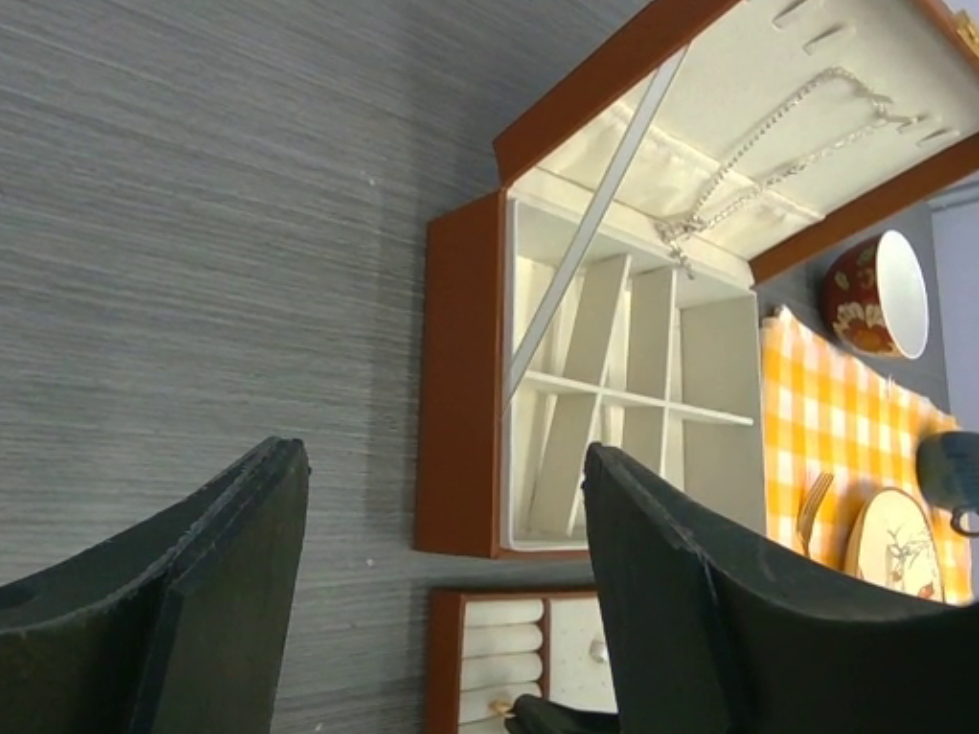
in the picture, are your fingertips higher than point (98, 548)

Yes.

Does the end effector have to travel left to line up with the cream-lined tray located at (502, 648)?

no

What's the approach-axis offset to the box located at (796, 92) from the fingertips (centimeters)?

23.7 centimeters along the approach axis.

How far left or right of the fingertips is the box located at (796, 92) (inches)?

6.4 inches to the right, approximately.

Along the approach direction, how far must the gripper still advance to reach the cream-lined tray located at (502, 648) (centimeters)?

It's 4.6 centimeters.

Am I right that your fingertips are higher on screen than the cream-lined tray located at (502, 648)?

Yes.

